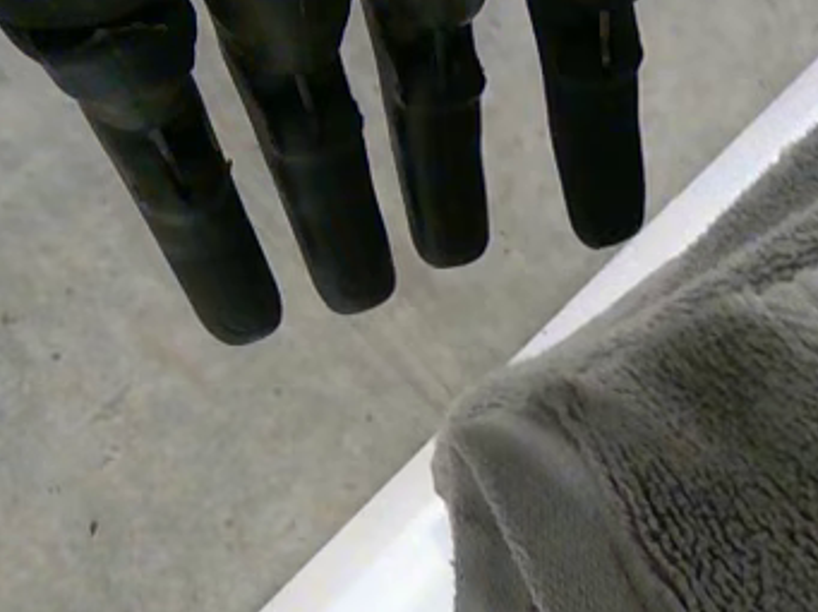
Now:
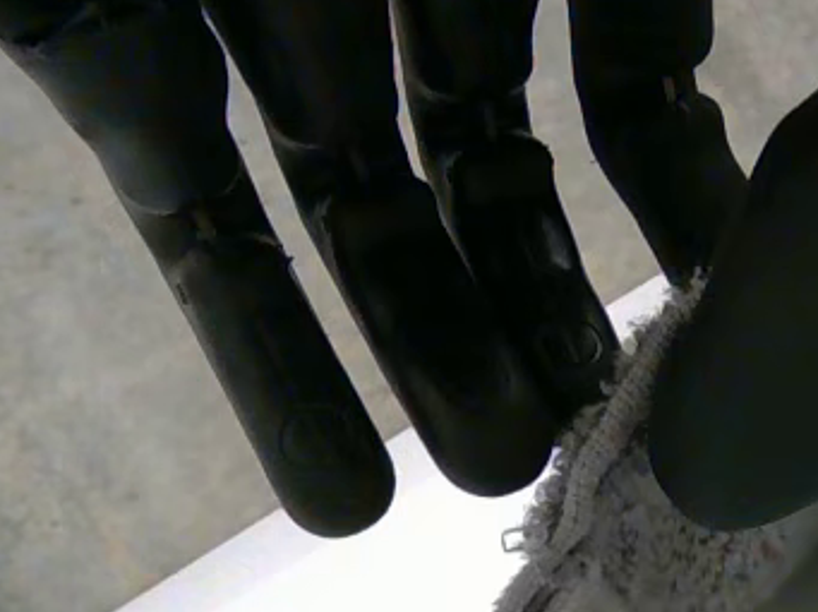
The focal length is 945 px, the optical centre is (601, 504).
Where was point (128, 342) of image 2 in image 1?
out of view
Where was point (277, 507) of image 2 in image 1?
out of view
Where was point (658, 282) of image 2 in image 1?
[383, 494]
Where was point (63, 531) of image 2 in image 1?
out of view
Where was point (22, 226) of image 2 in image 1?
out of view
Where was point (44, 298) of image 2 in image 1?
out of view
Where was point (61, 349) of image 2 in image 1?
out of view
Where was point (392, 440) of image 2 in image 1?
out of view
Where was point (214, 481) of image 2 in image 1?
out of view
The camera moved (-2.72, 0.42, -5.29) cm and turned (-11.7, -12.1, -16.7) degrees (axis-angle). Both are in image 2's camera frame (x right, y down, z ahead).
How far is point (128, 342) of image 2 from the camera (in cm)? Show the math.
Match in image 1: out of view, so can't triangulate
Depth by eye ≈ 58.3 cm
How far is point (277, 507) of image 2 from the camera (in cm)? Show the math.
Match in image 1: out of view, so can't triangulate
Depth by eye ≈ 63.0 cm
